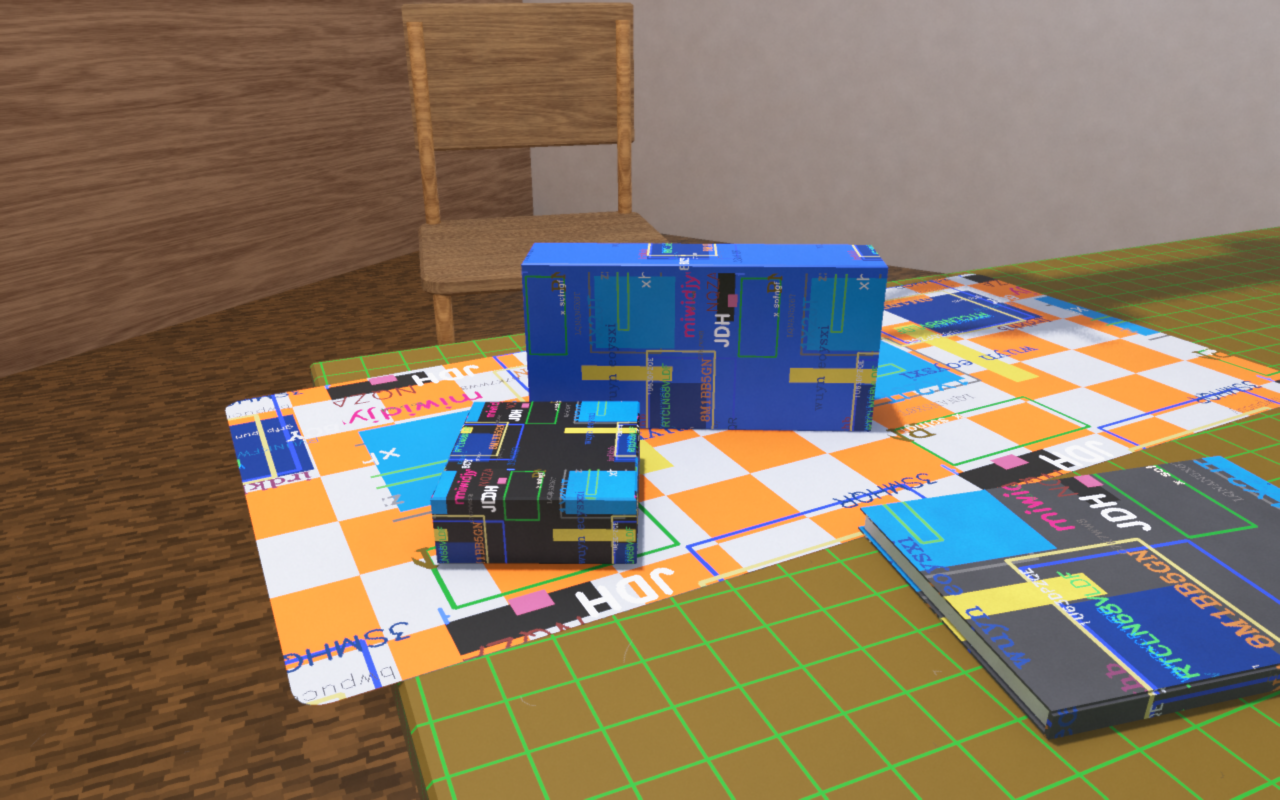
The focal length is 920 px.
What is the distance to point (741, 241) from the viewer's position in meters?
3.470

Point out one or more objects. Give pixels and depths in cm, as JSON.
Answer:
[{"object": "book", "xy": [1103, 587], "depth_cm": 32.0}]

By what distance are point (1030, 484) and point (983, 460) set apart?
0.139ft

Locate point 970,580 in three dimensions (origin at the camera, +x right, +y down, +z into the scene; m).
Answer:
(0.116, 0.063, 0.324)

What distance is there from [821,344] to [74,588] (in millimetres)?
1466

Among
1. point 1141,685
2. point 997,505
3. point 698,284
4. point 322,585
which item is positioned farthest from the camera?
point 698,284

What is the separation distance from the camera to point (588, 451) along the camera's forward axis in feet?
1.229

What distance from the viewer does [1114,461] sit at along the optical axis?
16.84 inches

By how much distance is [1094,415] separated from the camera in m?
0.474

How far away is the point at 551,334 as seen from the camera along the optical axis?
44.3 centimetres

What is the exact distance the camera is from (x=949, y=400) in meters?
0.492

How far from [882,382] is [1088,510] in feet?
0.535

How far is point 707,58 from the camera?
3291mm

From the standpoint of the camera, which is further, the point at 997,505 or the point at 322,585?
the point at 997,505

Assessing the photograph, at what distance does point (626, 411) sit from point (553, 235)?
132.4 centimetres

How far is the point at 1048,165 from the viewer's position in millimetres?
2825

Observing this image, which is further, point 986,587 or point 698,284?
point 698,284

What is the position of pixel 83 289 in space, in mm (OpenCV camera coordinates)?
(-1457, -289, 2416)
